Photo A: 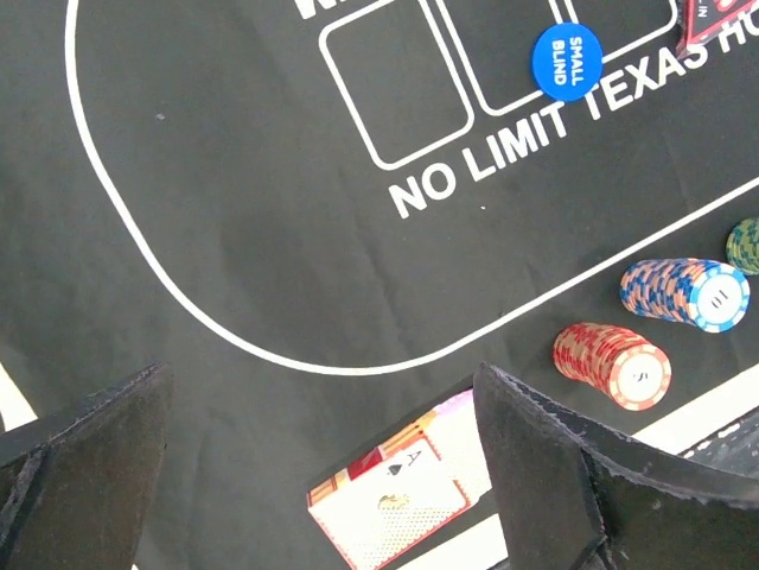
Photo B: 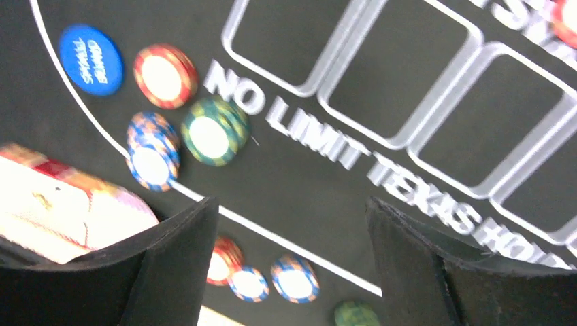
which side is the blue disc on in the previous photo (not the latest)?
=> right
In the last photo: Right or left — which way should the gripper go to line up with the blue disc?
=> left
